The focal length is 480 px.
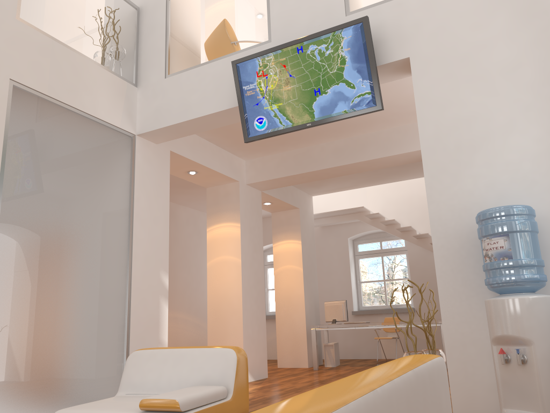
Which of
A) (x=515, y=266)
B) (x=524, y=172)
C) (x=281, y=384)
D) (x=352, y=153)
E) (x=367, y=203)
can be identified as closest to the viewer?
(x=515, y=266)

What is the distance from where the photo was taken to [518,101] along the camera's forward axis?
143 inches

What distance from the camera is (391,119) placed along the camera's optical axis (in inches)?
251

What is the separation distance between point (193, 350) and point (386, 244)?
9.87 m

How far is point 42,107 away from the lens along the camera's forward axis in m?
4.48

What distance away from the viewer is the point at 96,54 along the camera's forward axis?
519cm

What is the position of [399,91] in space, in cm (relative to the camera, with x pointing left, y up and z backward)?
(-146, 136, -560)

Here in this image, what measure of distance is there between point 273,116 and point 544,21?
7.70ft

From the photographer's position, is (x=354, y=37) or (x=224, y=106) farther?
(x=224, y=106)

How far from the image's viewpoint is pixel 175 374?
3.23 m

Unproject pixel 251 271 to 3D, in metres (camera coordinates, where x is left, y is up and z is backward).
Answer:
(0.36, -1.01, -7.40)

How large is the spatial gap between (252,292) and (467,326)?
4.23 m

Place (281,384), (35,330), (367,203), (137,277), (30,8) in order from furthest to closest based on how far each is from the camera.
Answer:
(367,203), (281,384), (137,277), (30,8), (35,330)

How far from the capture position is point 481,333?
136 inches

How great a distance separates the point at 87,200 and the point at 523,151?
13.0 feet

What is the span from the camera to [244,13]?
5.15 meters

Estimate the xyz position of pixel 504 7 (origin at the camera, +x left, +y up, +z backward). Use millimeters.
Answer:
(-1843, 1601, -3832)

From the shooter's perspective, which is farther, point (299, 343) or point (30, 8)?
point (299, 343)

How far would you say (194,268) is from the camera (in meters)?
10.5

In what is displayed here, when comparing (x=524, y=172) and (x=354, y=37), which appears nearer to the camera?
(x=524, y=172)

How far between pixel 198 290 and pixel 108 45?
6259 mm

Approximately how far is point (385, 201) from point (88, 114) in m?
7.20

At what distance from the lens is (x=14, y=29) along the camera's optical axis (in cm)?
432
